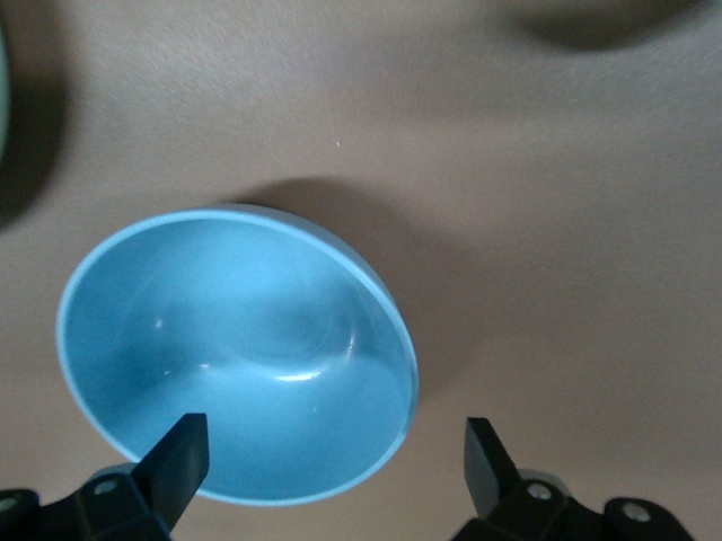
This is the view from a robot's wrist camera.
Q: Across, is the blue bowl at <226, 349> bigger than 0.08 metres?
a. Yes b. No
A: a
